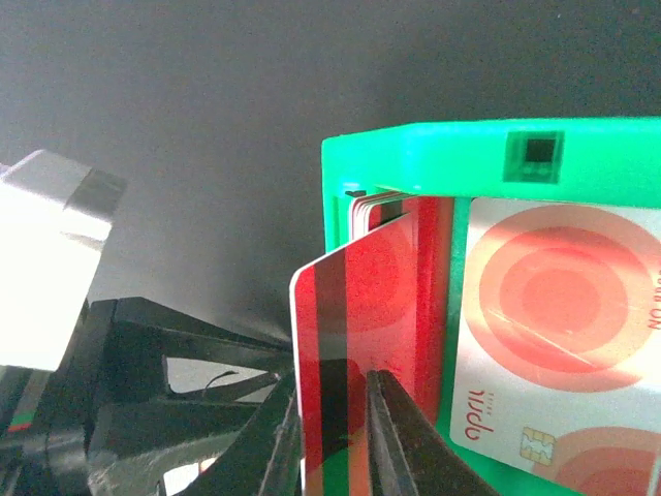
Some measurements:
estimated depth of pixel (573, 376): 10.5 centimetres.
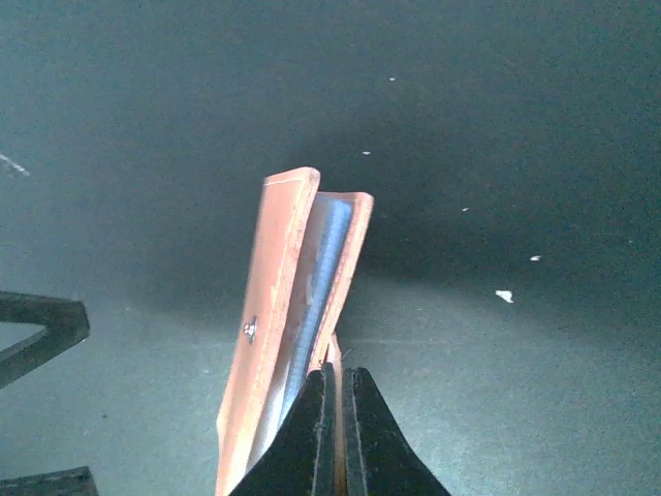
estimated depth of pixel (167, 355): 19.9 centimetres.
